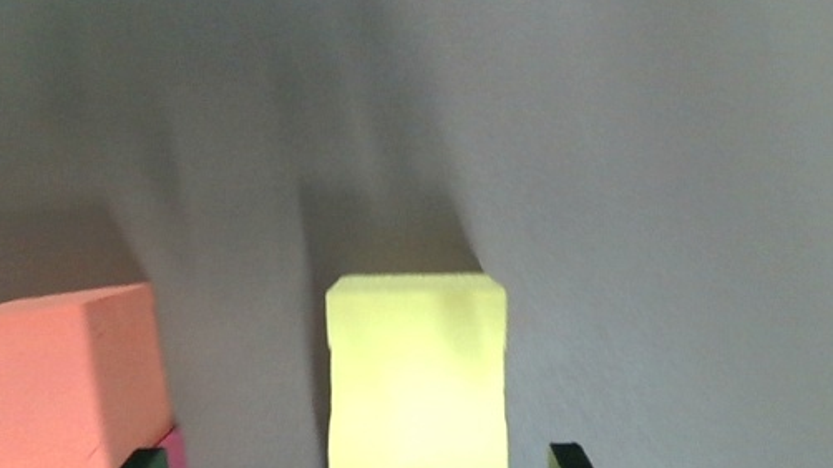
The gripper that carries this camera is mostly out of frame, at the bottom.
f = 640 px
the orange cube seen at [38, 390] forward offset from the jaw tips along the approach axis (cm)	4.1
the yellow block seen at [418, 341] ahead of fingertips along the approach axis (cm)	4.3
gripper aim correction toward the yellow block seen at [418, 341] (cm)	right: 1.7; up: 1.6
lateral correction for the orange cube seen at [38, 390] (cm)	left: 10.5
